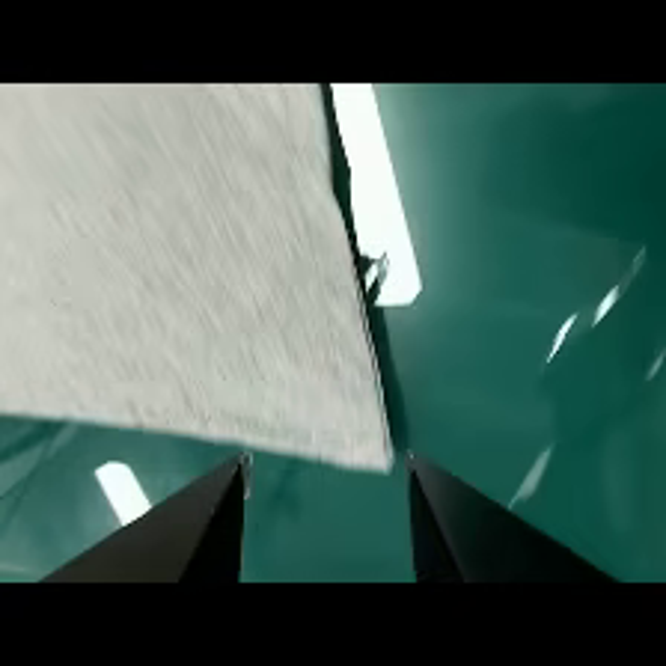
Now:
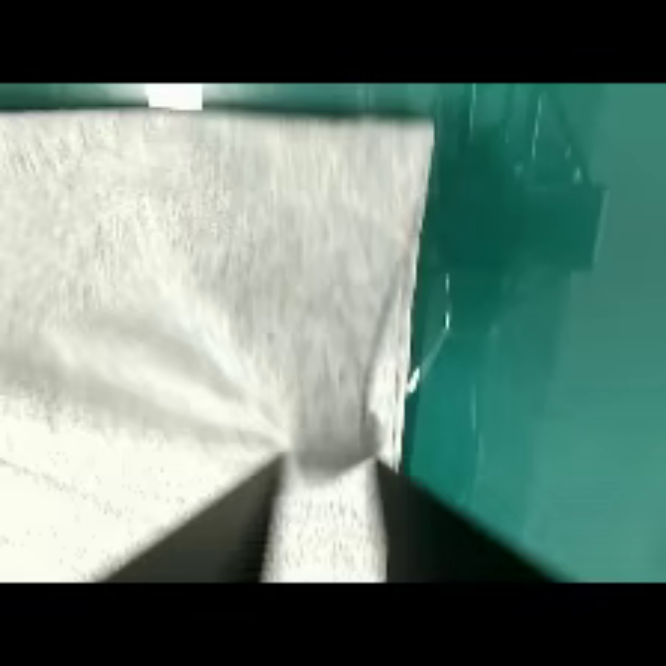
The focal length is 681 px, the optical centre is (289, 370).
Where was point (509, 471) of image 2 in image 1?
out of view
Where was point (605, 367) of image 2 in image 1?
out of view
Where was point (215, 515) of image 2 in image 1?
on the gripper
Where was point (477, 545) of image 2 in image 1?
on the gripper
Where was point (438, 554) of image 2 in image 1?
on the gripper
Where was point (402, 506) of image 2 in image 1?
on the gripper
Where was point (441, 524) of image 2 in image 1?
on the gripper
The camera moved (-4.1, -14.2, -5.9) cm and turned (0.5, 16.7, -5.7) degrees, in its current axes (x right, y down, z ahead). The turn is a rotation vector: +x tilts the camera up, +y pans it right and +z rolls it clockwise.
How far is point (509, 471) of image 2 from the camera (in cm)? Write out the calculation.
Match in image 1: out of view, so can't triangulate
Estimated depth ≈ 24.4 cm
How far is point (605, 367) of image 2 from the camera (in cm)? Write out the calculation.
Match in image 1: out of view, so can't triangulate
Estimated depth ≈ 22.0 cm
